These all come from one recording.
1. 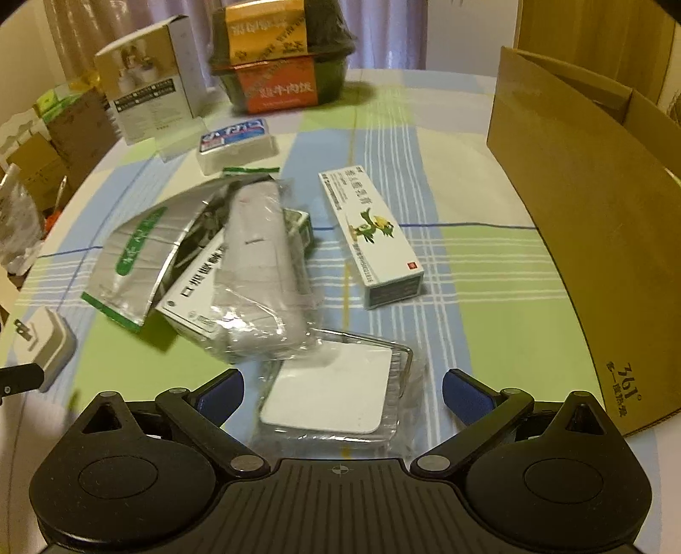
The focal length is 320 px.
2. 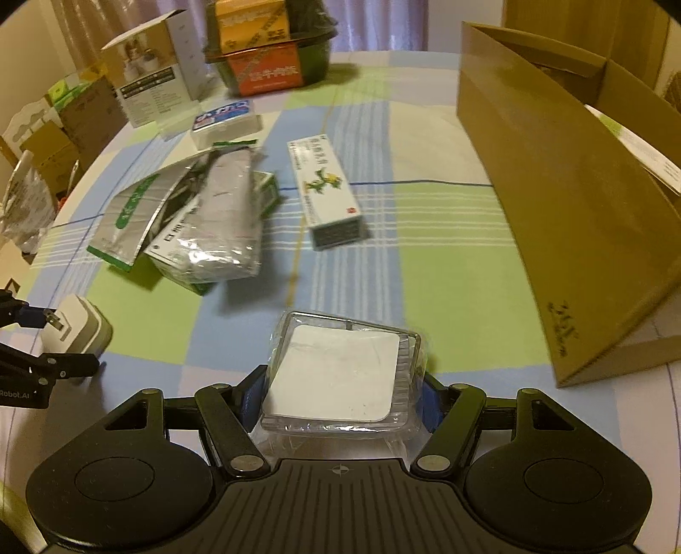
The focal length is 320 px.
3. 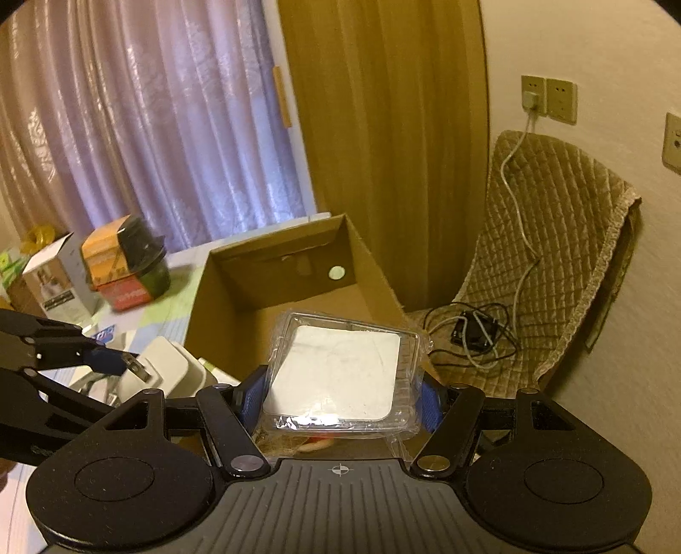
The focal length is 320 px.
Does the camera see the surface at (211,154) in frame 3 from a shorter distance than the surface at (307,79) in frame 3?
No.

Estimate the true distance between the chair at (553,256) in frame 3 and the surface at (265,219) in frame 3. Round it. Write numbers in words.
One hundred forty centimetres.

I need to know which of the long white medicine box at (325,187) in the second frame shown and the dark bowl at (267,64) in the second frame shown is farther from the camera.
The dark bowl.

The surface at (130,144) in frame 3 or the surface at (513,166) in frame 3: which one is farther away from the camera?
The surface at (130,144) in frame 3.

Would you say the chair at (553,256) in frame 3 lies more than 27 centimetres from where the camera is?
Yes.

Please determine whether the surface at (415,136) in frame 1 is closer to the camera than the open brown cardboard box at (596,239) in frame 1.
No.

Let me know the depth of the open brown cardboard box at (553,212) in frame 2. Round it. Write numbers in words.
Fifteen centimetres.

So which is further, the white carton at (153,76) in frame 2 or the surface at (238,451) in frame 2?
The white carton at (153,76) in frame 2.

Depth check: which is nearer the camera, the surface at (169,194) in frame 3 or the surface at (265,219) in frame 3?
The surface at (169,194) in frame 3.

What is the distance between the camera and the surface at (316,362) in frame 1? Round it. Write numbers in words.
Fifteen centimetres.

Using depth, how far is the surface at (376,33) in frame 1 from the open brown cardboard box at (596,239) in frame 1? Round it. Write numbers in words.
One hundred thirty-seven centimetres.

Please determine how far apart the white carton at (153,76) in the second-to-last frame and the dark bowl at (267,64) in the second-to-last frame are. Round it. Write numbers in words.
Twenty-one centimetres.

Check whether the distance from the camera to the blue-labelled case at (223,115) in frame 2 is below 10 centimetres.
No.

